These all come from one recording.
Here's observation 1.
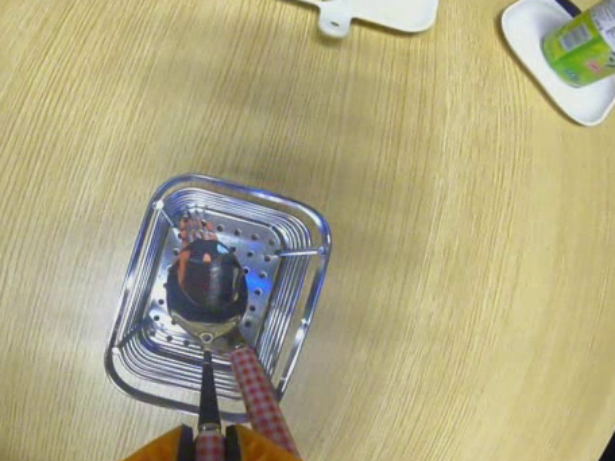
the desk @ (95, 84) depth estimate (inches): 10.1
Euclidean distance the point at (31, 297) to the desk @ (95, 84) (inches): 6.6
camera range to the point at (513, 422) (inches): 11.1
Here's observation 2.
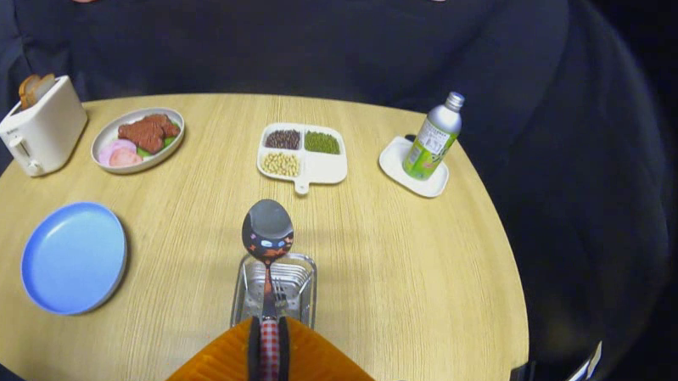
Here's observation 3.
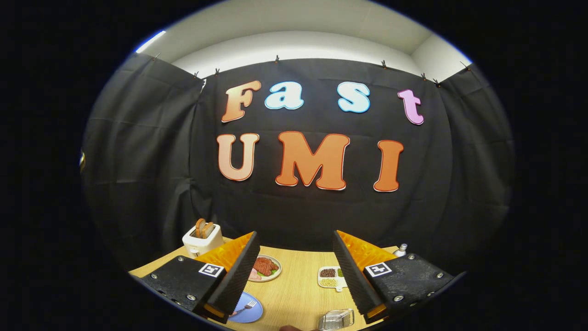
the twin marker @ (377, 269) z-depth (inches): 2.4
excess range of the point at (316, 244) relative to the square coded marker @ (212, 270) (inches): 27.1
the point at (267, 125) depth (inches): 30.1
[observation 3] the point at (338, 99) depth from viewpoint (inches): 27.4
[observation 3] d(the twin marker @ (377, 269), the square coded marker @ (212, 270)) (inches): 4.0
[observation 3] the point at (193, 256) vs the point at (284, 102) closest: point at (193, 256)
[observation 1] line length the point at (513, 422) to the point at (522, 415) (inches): 0.4
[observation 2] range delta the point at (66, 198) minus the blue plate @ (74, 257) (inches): 2.5
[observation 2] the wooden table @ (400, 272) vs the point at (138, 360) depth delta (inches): 6.2
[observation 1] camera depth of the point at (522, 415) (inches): 11.2
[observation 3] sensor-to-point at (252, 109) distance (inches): 30.8
